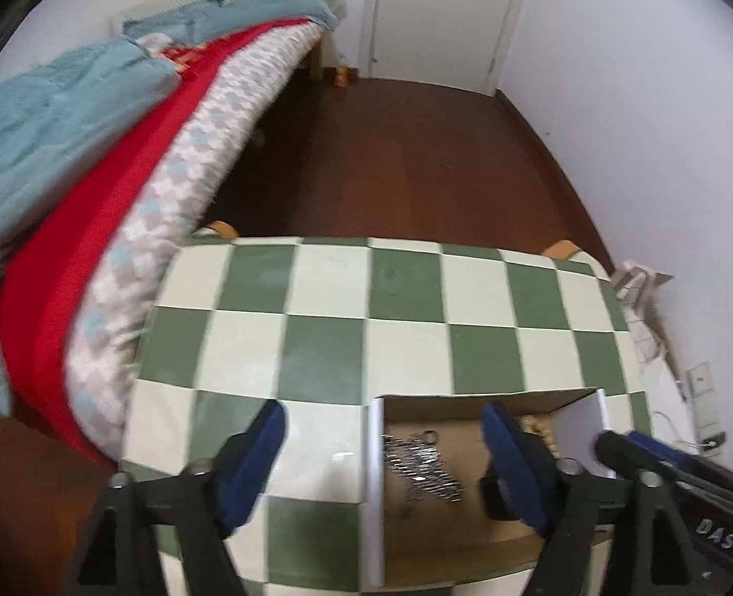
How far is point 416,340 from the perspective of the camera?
0.907 ft

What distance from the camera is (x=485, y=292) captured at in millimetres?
308

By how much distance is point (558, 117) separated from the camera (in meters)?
1.11

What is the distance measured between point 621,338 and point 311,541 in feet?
1.32

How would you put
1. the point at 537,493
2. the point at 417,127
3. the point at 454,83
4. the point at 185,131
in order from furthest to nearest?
the point at 454,83
the point at 417,127
the point at 185,131
the point at 537,493

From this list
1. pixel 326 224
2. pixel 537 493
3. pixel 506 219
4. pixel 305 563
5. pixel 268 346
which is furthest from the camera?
pixel 506 219

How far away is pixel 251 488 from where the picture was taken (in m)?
0.08

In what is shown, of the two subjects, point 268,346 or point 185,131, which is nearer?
point 268,346

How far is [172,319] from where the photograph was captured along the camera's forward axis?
0.27m

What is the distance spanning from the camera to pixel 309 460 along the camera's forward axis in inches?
8.56

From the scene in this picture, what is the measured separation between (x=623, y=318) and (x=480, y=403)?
0.28 meters

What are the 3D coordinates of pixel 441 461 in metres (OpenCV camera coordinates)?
(0.059, 0.130, 0.219)

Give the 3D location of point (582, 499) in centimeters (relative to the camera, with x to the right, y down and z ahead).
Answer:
(5.7, 5.2, 5.4)

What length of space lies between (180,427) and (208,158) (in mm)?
417

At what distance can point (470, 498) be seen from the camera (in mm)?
204

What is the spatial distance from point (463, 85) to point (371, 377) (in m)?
2.21

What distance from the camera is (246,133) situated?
0.55 m

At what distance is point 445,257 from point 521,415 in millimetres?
179

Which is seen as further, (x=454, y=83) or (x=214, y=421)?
(x=454, y=83)

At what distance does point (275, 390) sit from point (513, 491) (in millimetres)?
209

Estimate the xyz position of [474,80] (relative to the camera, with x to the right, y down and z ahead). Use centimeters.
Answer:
(70.3, -150.5, 166.3)

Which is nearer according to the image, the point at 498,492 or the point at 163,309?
the point at 498,492

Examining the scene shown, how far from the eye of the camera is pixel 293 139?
1229 mm
